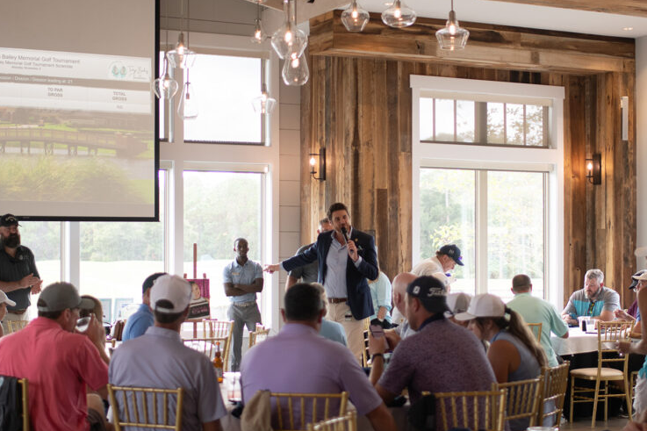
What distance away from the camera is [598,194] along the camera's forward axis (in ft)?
40.7

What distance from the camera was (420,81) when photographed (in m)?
11.6

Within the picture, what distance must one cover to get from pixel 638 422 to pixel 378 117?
27.3 ft

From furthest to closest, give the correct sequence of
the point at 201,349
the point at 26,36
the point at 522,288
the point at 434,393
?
1. the point at 26,36
2. the point at 522,288
3. the point at 201,349
4. the point at 434,393

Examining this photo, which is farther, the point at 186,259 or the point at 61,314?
the point at 186,259

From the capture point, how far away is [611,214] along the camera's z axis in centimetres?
1214

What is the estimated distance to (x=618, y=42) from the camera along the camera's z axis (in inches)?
473

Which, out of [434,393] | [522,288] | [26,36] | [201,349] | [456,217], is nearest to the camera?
[434,393]

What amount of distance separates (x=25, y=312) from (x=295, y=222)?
399 centimetres

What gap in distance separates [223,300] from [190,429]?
7.60m

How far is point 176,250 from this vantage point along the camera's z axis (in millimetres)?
11389

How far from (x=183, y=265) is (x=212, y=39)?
9.13 feet

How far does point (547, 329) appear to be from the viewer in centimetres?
752

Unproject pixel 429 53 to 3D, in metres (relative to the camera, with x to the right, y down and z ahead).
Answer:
(1.25, -1.90, 11.01)

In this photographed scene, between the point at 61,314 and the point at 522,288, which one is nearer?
the point at 61,314

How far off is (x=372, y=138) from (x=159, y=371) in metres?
7.48

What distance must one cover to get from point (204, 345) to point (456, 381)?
2657 millimetres

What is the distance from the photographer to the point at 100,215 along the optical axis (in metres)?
10.6

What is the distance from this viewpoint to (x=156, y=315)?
4.10 m

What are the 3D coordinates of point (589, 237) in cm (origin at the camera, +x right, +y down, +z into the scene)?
(360, 30, 1256)

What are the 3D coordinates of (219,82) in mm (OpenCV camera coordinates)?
(-1294, -1655, 11712)

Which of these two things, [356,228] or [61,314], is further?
[356,228]

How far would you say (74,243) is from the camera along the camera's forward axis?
11.0m
